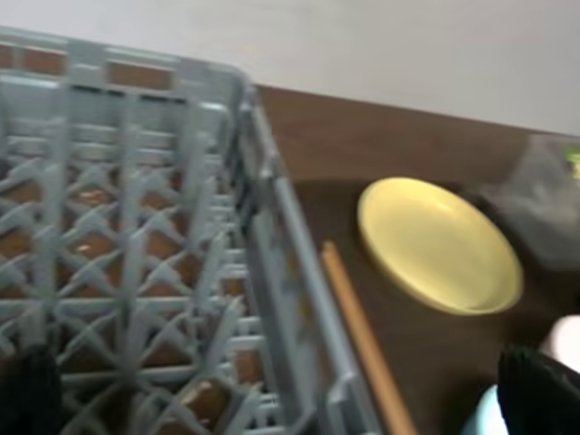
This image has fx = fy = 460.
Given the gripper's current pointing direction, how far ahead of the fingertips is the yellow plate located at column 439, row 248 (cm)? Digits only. 36.5
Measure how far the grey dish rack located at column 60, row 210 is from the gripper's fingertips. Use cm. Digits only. 31.8
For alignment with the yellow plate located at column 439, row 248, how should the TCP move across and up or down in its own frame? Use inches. right: 7.1 and down: 7.5
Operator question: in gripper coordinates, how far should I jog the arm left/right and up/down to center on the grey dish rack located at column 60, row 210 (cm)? left: 17.0 and down: 8.8
